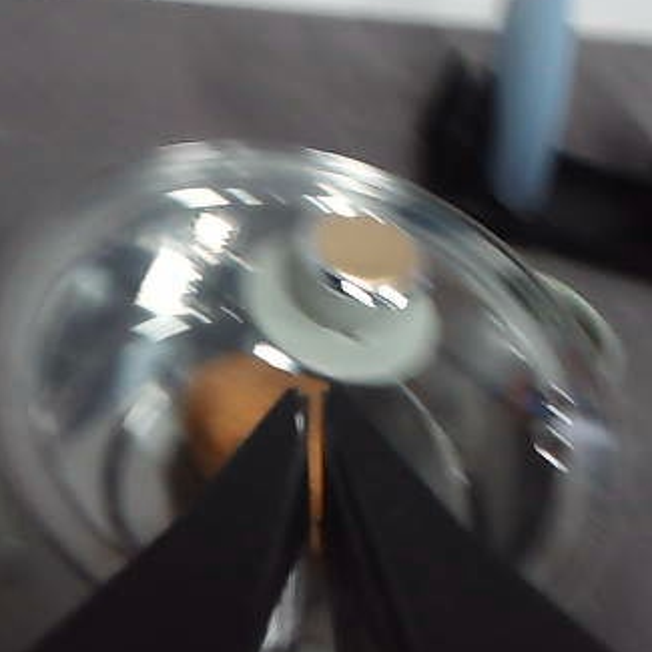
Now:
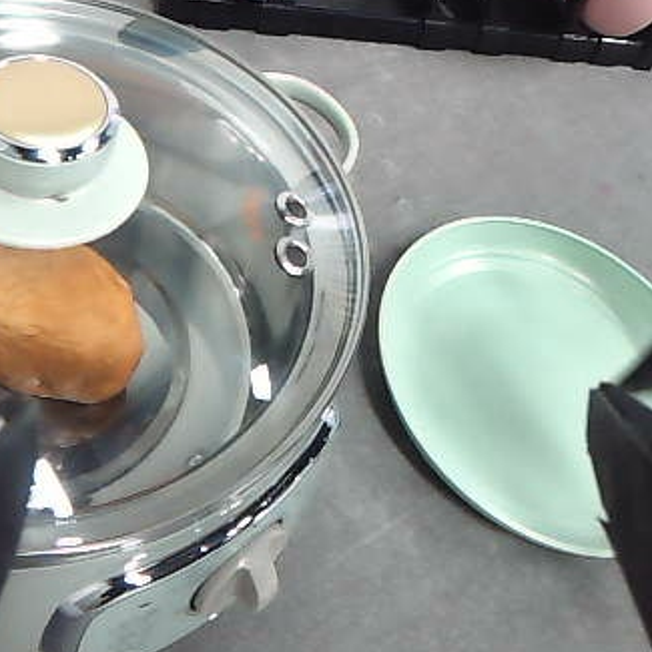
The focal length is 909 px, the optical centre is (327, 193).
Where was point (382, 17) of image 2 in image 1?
[637, 256]
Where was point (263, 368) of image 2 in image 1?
hidden
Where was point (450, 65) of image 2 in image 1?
out of view
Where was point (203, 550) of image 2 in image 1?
out of view
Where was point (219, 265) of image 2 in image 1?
[451, 455]
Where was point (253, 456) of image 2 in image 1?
hidden
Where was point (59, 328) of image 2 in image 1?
hidden
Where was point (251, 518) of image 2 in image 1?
out of view
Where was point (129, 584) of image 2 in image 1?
out of view
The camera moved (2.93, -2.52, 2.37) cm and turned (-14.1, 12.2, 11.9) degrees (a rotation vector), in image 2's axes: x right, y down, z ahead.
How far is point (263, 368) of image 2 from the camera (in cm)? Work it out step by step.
In image 1: hidden, so can't triangulate
Depth by eye ≈ 41.7 cm
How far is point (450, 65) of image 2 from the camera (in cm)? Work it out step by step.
In image 1: out of view, so can't triangulate
Depth by eye ≈ 68.7 cm
